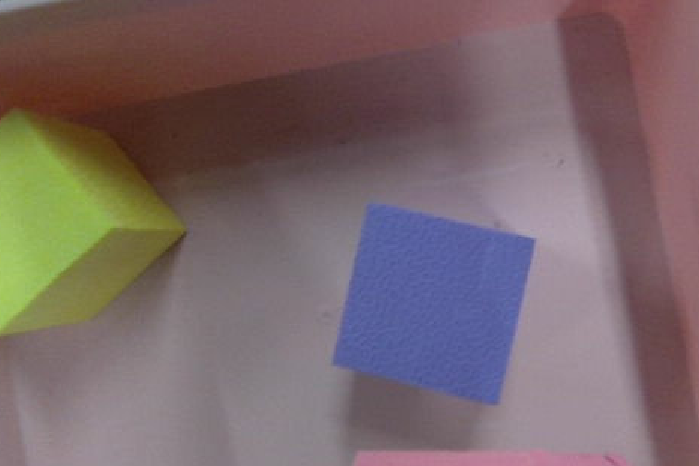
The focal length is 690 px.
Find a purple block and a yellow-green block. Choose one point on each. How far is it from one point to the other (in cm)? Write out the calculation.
Purple block: at (435, 295), depth ≈ 24.6 cm
Yellow-green block: at (59, 224), depth ≈ 25.9 cm
Offset across the image ≈ 14.3 cm
Depth offset = 25.9 − 24.6 = 1.3 cm
Straight-line distance = √(offset across the image² + depth offset²) = √(14.3² + 1.3²) = 14.4 cm
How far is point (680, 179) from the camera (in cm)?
27.3
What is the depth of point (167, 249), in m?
0.315
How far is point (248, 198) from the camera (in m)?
0.315
